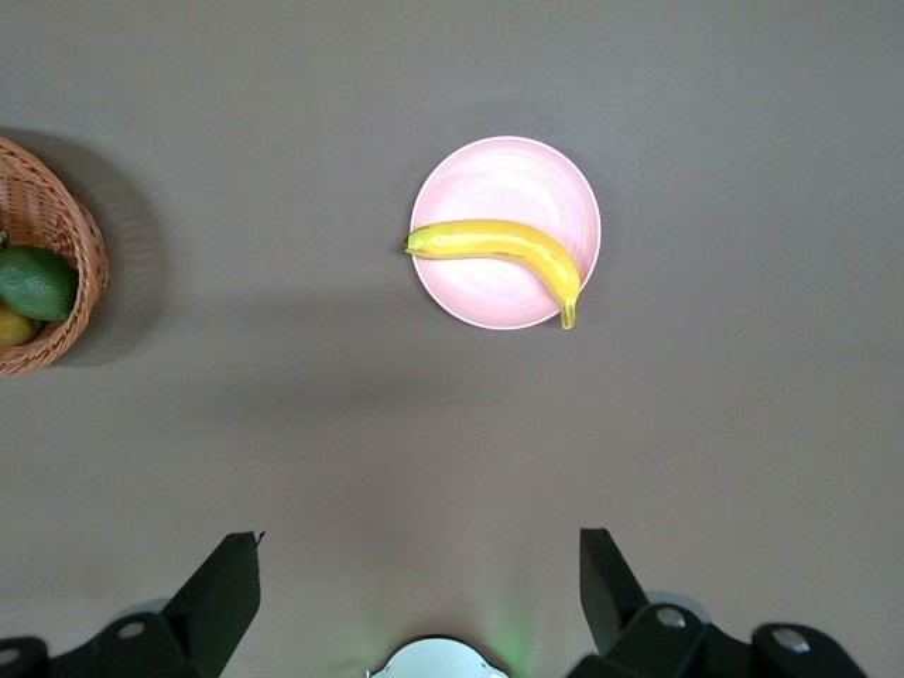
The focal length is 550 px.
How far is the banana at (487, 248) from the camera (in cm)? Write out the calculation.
Physical size ≈ 16.1 cm
Endpoints: (436, 223), (578, 292)
Size in pixels = sqrt((578 - 436)^2 + (292 - 223)^2) = 158 px
Distance = focal length * physical size / size in pixels = 550 * 16.1 / 158 = 56.0 cm
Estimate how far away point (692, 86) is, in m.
0.555
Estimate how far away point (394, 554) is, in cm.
68.1
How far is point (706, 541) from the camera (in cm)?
67.6
